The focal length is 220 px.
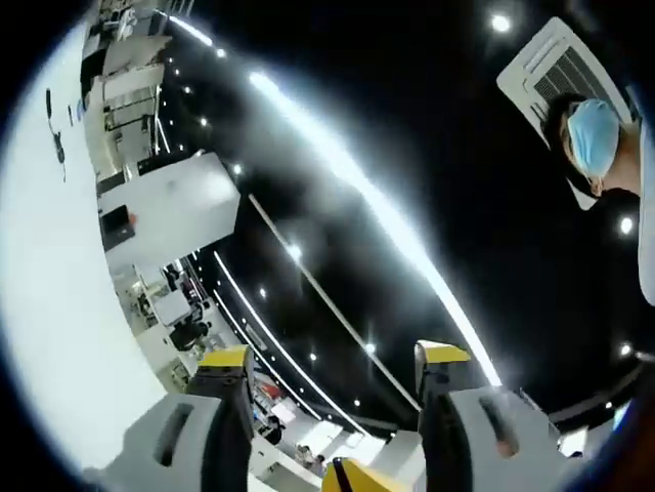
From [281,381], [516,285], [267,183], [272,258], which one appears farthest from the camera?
[281,381]

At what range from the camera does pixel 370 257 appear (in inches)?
94.23

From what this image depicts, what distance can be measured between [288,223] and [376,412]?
4439 millimetres

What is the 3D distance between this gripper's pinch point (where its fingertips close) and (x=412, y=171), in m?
1.769

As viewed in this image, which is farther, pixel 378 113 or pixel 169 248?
pixel 169 248

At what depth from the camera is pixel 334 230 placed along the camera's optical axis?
250.3 centimetres

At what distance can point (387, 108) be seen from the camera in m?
1.509

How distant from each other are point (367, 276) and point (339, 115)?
1773 mm

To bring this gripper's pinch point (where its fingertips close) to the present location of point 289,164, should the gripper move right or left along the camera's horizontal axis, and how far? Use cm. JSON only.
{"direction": "left", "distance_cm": 52.8}

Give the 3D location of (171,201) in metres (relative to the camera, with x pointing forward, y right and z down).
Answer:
(2.203, -2.108, -0.593)

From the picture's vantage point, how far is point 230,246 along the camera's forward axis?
4.175 metres

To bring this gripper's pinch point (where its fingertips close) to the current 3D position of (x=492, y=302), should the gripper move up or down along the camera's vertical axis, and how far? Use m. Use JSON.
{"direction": "down", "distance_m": 0.477}

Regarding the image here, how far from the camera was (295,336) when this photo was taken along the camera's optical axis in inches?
161.28

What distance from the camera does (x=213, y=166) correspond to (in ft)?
8.961

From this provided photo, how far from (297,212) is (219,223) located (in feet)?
4.675

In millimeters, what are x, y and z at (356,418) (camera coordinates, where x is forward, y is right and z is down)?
(4335, 618, 4486)

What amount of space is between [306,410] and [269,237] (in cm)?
553.9

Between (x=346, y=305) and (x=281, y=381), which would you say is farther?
(x=281, y=381)

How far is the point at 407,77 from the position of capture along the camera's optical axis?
130.3cm

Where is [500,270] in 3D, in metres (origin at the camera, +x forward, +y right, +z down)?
(1.473, 1.474, 0.202)

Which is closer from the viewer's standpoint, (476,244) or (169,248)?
(476,244)

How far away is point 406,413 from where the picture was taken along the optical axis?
129.21 inches

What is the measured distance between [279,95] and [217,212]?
1861mm

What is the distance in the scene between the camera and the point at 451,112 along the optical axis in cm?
125.7

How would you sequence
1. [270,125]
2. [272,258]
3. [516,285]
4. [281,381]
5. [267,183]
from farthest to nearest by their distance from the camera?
[281,381]
[272,258]
[267,183]
[270,125]
[516,285]

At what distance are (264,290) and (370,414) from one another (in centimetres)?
381.0

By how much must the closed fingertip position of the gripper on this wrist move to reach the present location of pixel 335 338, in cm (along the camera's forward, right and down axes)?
(331.0, 3.8, 149.6)
